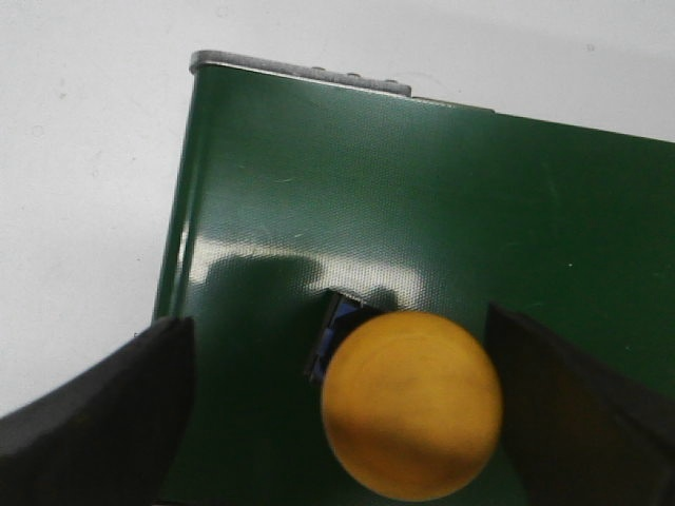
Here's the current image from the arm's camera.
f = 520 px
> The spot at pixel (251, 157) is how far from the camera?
7.2 inches
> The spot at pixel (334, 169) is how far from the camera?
7.3 inches
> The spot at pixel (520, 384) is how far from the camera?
4.2 inches
